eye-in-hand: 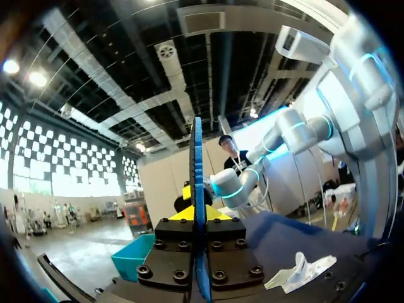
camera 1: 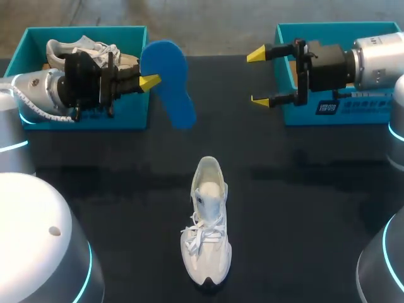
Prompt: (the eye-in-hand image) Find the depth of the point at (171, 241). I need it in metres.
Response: approximately 0.07 m

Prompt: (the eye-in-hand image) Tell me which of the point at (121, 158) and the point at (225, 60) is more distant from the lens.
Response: the point at (121, 158)

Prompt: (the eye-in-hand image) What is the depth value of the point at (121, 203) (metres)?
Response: approximately 5.99 m

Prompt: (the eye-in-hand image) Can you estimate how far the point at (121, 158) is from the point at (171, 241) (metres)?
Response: approximately 8.77 m

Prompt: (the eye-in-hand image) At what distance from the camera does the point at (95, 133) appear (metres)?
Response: approximately 5.22 m

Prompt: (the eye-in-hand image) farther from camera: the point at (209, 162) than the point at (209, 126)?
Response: no

